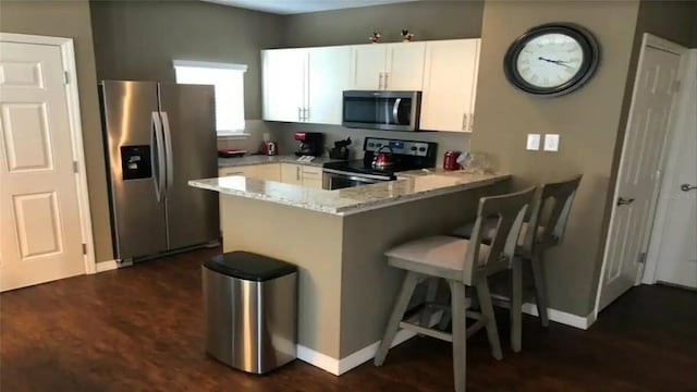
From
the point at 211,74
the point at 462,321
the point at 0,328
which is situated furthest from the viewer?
the point at 211,74

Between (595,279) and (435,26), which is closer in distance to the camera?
(595,279)

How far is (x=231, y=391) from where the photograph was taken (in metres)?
2.46

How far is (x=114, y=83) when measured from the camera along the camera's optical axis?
3.97 meters

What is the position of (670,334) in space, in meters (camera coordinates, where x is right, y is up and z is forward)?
(2.20, -0.95, 3.28)

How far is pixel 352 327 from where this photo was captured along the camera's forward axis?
2648 mm

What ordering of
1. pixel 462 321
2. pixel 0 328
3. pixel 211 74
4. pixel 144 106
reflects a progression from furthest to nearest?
pixel 211 74, pixel 144 106, pixel 0 328, pixel 462 321

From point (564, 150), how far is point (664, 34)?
1.10 meters

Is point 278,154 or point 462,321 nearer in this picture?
point 462,321

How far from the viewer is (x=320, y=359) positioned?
8.80 feet

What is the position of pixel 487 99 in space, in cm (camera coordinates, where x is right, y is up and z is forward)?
(101, 70, 350)

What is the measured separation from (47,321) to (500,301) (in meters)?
3.00

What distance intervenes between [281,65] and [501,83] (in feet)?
9.36

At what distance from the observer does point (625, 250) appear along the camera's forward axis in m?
3.73

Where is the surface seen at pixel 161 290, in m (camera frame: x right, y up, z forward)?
(-1.47, -0.74, 3.79)

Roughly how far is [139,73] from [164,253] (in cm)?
175

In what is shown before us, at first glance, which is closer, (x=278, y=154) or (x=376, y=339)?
(x=376, y=339)

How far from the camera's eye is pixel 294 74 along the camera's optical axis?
5.37 metres

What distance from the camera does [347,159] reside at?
5.40 metres

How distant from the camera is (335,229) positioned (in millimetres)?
2477

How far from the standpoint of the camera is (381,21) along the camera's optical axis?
5023 millimetres

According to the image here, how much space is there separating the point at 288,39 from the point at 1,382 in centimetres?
454

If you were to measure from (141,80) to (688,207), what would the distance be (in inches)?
199
